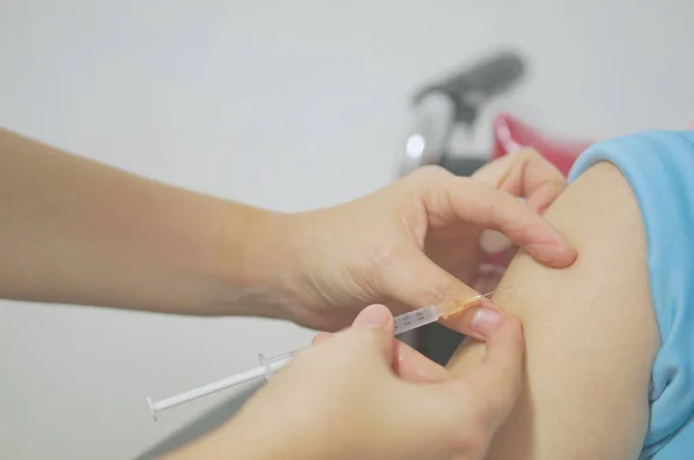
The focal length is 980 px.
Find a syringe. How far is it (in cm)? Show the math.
Location: (279, 362)
Opposite edges: (150, 407), (508, 286)
Apparent span = sqrt((508 - 150)**2 + (407 - 286)**2) = 378 px
Real span ~ 15.5 cm
Depth = focal length * real span / apparent span = 980 * 15.5 / 378 = 40.2 cm
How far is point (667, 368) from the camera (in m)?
0.38
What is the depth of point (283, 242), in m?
0.48
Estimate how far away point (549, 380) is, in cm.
38.7
